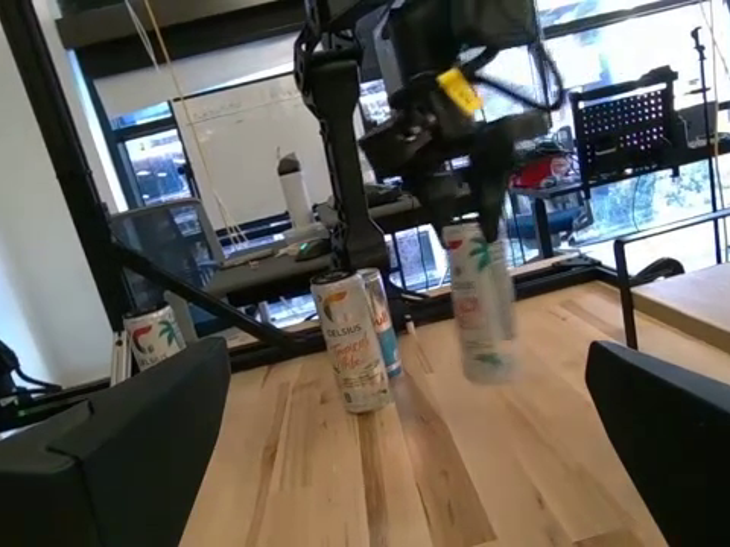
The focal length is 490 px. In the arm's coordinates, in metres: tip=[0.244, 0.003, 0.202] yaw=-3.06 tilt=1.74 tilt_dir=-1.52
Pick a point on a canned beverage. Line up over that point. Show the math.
Canned beverage: at (342, 310)
Spot straight below the gripper: below the picture
Gap right in the picture ≈ -0.068 m
Gap up in the picture ≈ 0.400 m
Picture right, in the arm's axes = (cos(yaw), sin(yaw)) = (cos(-3.06), sin(-3.06)) = (-0.997, -0.082)
Picture up, in the arm's axes = (-sin(yaw), cos(yaw)) = (0.082, -0.997)
Move = gap right × picture right + gap up × picture up = -0.068 × (-0.997, -0.082) + 0.400 × (0.082, -0.997) = (0.101, -0.393) m
New position = tip + move = (0.244, 0.003) + (0.101, -0.393) = (0.345, -0.390) m
Distance to move = √(0.101² + (-0.393)²) = 0.406 m
Already lined up (within 0.02 m)? 0.406 ≥ 0.02, so no
